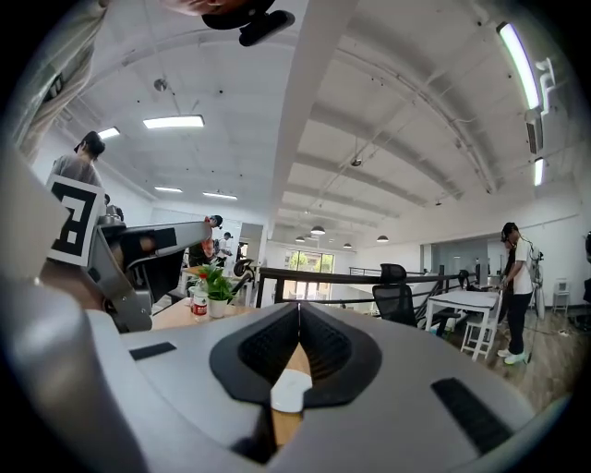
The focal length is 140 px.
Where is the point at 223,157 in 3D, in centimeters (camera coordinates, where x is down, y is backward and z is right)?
(-229.4, -351.1, -222.4)

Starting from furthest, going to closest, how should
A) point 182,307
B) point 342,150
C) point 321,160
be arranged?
point 321,160, point 342,150, point 182,307

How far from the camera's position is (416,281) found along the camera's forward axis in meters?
1.396

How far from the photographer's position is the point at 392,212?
5.763 m

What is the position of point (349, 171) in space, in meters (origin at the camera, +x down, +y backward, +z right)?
(-1.851, -3.703, 1.475)

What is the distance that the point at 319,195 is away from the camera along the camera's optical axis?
4954 mm

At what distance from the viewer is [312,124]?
2360 mm

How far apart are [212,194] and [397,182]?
6.049m

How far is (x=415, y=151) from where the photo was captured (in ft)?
7.607

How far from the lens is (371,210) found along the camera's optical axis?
5.463 metres

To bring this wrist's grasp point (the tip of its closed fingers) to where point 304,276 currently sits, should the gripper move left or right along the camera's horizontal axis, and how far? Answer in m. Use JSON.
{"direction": "right", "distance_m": 0.053}

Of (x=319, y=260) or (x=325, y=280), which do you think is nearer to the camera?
(x=325, y=280)

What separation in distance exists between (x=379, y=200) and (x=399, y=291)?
15.951 feet

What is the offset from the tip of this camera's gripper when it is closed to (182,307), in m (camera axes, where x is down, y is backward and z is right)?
(0.342, -0.478, -0.630)

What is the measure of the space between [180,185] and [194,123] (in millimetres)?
4968

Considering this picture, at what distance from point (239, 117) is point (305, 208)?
4162 mm

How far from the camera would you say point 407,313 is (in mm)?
1003

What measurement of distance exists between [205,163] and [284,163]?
397.6 centimetres

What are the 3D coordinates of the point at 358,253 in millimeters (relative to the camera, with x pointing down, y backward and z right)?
(1026, -7429, 3373)

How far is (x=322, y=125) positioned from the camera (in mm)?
2347

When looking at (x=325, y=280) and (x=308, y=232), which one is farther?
(x=308, y=232)

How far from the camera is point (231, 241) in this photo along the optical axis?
522.2 cm

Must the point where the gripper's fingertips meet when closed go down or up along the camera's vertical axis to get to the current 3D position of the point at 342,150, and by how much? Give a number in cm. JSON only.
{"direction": "up", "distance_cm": 210.1}

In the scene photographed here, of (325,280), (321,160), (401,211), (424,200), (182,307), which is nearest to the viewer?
(182,307)

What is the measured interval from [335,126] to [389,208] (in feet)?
15.487

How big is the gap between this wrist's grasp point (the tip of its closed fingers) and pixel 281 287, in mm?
1023

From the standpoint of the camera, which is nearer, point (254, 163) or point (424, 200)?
point (254, 163)
